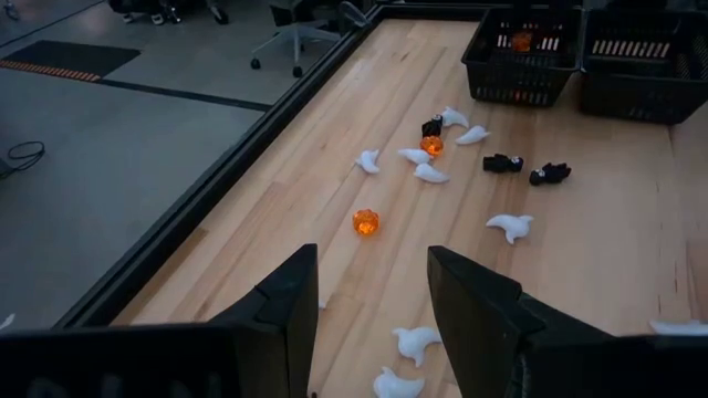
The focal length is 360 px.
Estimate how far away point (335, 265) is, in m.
0.289
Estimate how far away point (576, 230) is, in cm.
28.0
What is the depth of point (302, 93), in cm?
45.7
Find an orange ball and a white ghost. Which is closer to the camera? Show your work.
Orange ball: pixel (365, 219), depth ≈ 30.5 cm
White ghost: pixel (416, 337), depth ≈ 23.7 cm
Comparison: 23.7 < 30.5
Closer: white ghost
